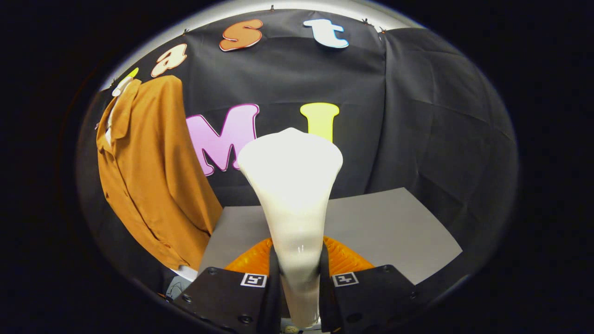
distance between the white garment steamer near (x=291, y=185) and the point at (x=352, y=127): 65.6 centimetres.
which farther the white garment steamer near (x=291, y=185) or the point at (x=236, y=84): The point at (x=236, y=84).
the point at (x=288, y=95) distance from the point at (x=342, y=91): 24.0 centimetres.
the point at (x=356, y=189) camera depth: 83.8 centimetres.
